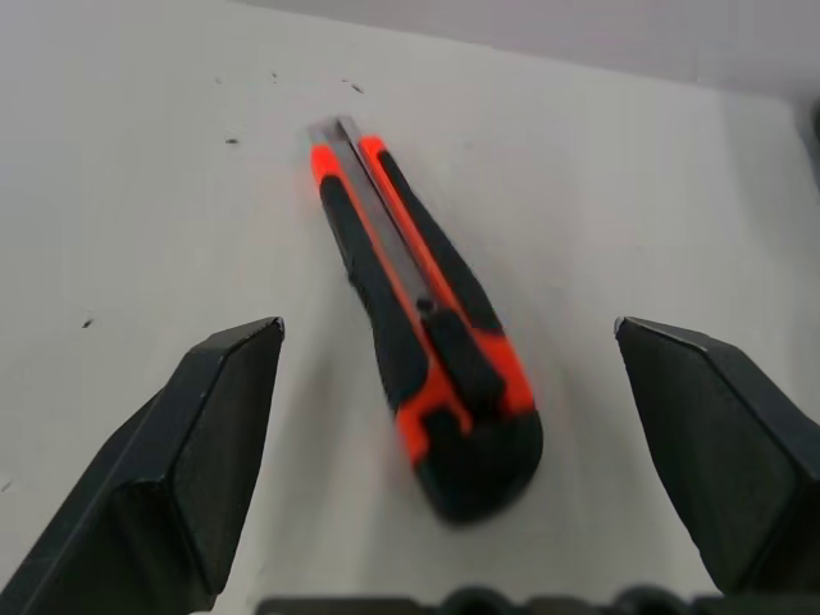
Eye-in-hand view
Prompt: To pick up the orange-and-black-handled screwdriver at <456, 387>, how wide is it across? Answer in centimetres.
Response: 3.2 cm.

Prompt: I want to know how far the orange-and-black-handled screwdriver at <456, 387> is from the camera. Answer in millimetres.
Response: 122 mm.

